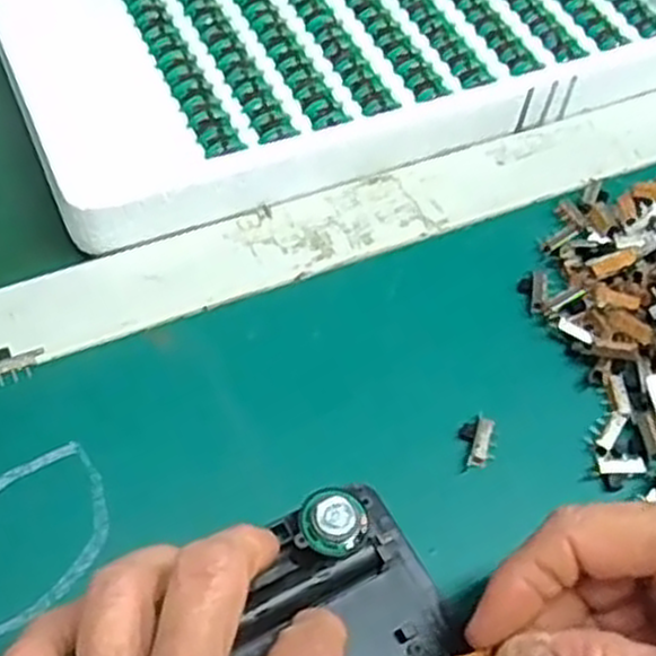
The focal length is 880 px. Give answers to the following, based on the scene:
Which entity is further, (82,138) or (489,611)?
(82,138)

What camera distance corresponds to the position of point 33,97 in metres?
0.36

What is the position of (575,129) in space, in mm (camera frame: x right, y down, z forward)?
(115, -93, 419)

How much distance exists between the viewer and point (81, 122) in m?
0.36

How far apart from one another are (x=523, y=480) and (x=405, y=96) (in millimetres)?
182

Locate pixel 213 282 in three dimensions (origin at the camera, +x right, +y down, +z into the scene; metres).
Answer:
(-0.046, -0.018, 0.349)

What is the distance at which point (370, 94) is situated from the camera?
15.54 inches

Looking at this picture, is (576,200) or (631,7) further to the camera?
(631,7)

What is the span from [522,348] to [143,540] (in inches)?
6.32

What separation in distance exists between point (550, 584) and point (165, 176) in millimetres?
210

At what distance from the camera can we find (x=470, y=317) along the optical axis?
353 mm

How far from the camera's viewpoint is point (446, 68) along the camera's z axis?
410mm

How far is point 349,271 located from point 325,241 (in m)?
0.02

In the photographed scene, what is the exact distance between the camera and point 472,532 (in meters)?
0.30

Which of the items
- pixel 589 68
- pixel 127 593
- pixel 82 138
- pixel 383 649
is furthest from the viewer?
pixel 589 68

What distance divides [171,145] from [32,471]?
0.484 feet

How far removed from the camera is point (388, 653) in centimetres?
27.5

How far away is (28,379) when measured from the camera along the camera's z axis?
0.32 metres

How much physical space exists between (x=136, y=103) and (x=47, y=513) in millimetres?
181

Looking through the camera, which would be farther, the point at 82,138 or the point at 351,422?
the point at 82,138

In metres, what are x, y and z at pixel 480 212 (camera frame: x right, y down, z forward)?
(0.065, -0.050, 0.384)

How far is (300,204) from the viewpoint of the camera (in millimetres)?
376

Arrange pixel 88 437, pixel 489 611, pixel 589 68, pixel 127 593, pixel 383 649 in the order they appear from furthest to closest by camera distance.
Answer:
1. pixel 589 68
2. pixel 88 437
3. pixel 383 649
4. pixel 489 611
5. pixel 127 593
